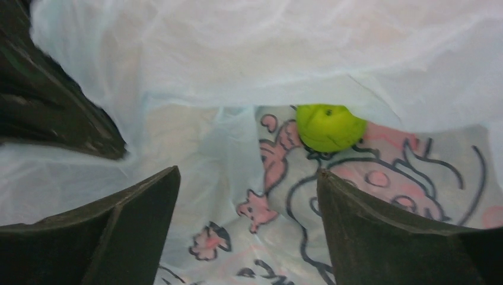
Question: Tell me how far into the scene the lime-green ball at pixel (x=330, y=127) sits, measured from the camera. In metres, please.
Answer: about 0.217 metres

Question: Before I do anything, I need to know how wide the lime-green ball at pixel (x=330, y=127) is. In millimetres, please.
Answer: about 59 millimetres

